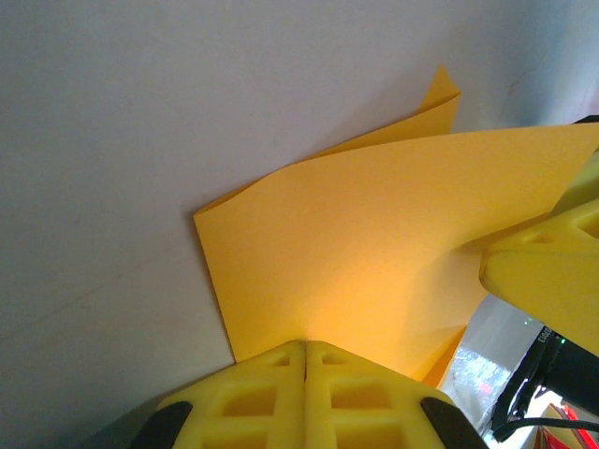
Query: dist the spot at (x=483, y=311) to the spot at (x=534, y=267) (m)? Answer in JSON.
Result: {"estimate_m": 0.110}
Query: what depth is the spot at (x=534, y=267) at
Use m. Answer in JSON.
Result: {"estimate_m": 0.096}
Query: The spot at (x=364, y=123) — depth (m)? Answer in JSON.
Result: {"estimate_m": 0.083}
Query: Distance of the spot at (x=241, y=246) relative to the spot at (x=401, y=163) (m)? Answer in JSON.
Result: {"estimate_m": 0.045}
